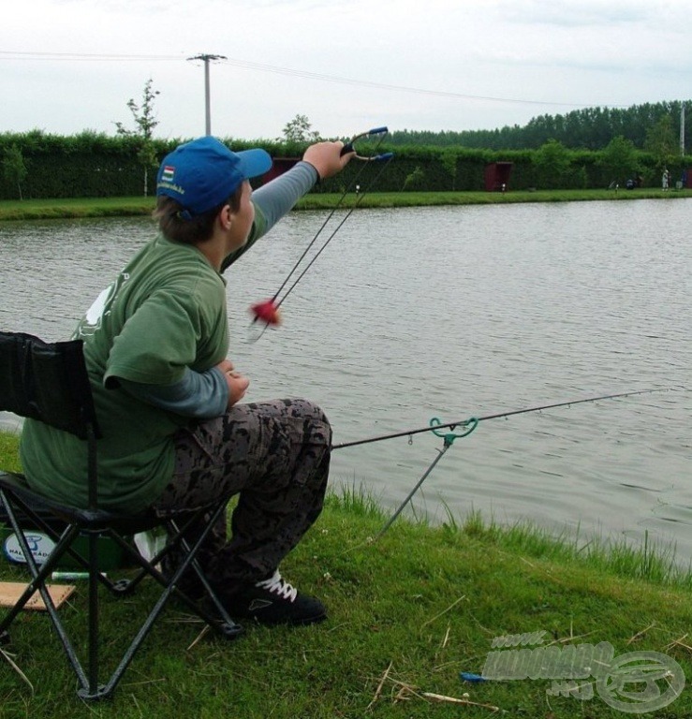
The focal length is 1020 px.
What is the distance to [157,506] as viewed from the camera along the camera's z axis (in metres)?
2.80

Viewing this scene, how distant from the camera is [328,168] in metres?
3.70

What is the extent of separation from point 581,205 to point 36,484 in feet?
154

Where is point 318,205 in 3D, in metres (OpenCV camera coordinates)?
(-1.01, -5.73, 37.84)

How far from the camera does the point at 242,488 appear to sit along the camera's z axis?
2.96 m

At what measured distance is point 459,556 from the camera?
3896 millimetres

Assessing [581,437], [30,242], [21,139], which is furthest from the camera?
[21,139]

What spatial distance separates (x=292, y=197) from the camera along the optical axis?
3.56m

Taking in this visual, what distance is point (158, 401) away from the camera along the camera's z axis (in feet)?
8.64

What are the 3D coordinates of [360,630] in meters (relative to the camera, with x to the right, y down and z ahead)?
(0.04, 0.85, 3.19)

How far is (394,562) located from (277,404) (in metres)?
1.04

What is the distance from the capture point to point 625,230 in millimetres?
29141

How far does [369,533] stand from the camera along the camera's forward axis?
13.8 feet

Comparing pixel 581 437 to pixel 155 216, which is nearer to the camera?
pixel 155 216

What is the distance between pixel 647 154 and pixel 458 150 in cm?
2503

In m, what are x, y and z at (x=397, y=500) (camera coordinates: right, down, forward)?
(0.31, 0.85, 6.14)

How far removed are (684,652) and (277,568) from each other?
130 centimetres

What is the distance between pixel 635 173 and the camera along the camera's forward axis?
73812 mm

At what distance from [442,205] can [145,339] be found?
144ft

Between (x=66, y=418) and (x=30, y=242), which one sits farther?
(x=30, y=242)

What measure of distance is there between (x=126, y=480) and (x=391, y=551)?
1.46m

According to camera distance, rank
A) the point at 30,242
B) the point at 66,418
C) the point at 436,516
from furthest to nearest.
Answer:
1. the point at 30,242
2. the point at 436,516
3. the point at 66,418

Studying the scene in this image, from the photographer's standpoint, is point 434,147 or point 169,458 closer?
point 169,458
